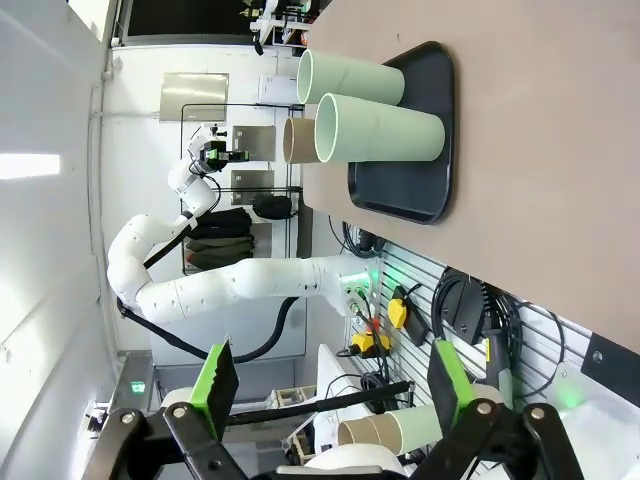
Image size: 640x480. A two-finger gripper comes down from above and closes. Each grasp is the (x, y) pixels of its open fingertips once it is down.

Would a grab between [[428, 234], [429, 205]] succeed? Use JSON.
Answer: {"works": true}

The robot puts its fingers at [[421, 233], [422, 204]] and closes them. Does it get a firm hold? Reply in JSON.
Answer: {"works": true}

